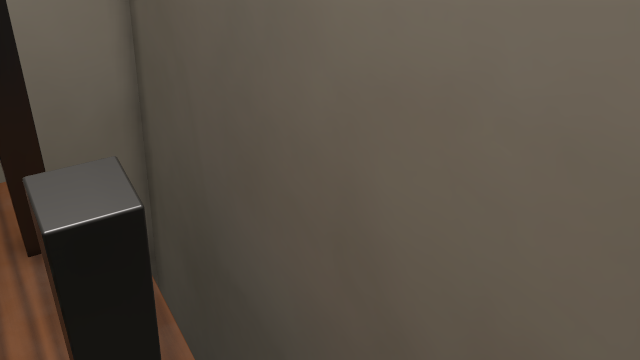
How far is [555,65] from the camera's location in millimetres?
344

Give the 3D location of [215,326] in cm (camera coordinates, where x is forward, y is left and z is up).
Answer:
(115.7, 19.9, -28.0)

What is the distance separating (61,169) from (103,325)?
91mm

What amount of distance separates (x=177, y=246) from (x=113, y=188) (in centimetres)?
96.6

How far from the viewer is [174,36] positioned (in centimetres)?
92.0

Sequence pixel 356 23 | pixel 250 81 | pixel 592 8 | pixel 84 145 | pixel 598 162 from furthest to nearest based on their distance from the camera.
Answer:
pixel 84 145 → pixel 250 81 → pixel 356 23 → pixel 598 162 → pixel 592 8

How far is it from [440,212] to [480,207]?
0.046m

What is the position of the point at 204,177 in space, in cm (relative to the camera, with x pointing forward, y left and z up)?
(97.3, 18.5, 0.4)

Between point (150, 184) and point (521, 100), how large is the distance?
107.8 centimetres

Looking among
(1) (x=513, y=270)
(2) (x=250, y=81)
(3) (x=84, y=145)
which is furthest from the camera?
(3) (x=84, y=145)

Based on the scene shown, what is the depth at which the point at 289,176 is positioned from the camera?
69.2 centimetres

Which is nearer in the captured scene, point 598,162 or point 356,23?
point 598,162

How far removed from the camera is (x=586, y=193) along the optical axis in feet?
1.141

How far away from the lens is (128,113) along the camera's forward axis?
1.221 meters

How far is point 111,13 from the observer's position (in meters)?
1.087

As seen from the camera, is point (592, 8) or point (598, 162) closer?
point (592, 8)

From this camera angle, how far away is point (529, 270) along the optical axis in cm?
40.3

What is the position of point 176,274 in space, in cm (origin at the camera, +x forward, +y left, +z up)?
(133.4, 31.6, -20.8)

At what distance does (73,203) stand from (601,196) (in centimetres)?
28.4

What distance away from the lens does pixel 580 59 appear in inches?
12.94

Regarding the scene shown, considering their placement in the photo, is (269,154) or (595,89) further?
(269,154)

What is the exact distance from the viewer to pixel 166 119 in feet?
3.539

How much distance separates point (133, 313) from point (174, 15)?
0.639 meters
